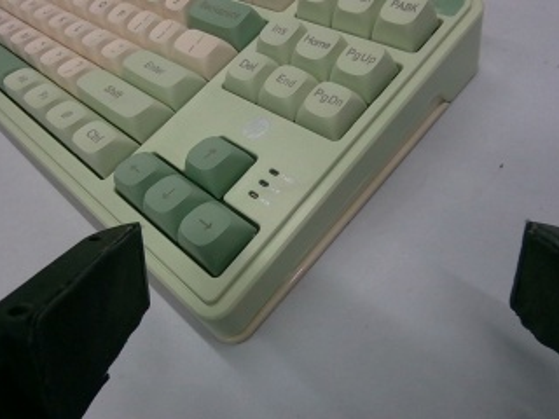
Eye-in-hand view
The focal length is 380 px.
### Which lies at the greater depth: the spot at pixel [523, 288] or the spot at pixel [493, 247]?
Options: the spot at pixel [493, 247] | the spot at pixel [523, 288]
the spot at pixel [493, 247]

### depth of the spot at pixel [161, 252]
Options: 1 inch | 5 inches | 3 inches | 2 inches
5 inches

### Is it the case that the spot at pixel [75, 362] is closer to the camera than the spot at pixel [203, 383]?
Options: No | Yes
Yes

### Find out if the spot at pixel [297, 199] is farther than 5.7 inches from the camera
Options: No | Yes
No

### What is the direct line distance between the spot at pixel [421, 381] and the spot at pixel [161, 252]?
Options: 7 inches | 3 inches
3 inches

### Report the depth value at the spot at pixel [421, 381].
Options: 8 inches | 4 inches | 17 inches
4 inches

